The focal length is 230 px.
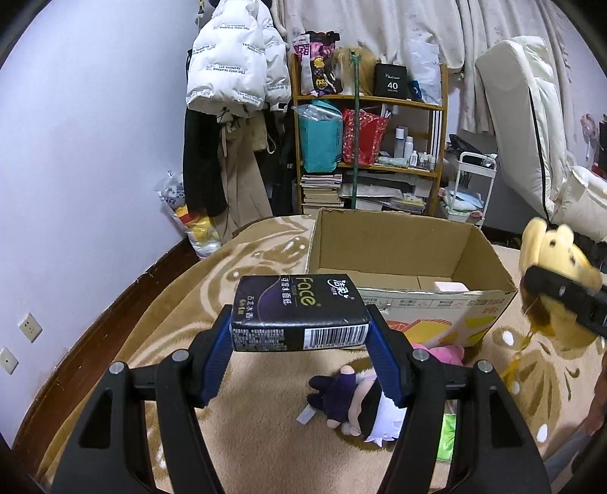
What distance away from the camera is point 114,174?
710 millimetres

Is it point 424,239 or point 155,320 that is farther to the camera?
point 155,320

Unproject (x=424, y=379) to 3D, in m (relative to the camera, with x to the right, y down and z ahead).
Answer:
(0.042, 0.044, 0.062)

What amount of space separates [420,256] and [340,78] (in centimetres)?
96.7

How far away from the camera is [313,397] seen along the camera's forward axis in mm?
201

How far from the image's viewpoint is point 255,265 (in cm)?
42.8

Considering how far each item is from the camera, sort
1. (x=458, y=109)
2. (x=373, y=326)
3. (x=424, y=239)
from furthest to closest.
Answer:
(x=458, y=109)
(x=424, y=239)
(x=373, y=326)

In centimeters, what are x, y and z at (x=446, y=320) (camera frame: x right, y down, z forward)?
(15.7, 7.7, 20.7)

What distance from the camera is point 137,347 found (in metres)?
0.327

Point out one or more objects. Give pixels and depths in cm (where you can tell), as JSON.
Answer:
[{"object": "white cart", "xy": [469, 189], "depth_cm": 92.6}, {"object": "wooden shelf", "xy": [398, 169], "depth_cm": 96.9}, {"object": "black tissue pack", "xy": [300, 312], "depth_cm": 10.3}, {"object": "folded mattress", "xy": [532, 125]}, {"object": "open cardboard box", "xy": [417, 296], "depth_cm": 19.0}, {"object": "pink plush", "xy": [443, 351], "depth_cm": 21.0}]

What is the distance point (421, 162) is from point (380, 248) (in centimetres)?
91.3

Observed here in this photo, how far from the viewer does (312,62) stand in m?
0.760

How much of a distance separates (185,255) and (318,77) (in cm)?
112.6

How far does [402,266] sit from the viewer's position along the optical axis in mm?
347

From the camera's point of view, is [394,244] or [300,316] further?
[394,244]

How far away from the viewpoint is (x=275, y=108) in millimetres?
851

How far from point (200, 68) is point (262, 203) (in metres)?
0.689

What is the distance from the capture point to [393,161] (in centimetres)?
99.3
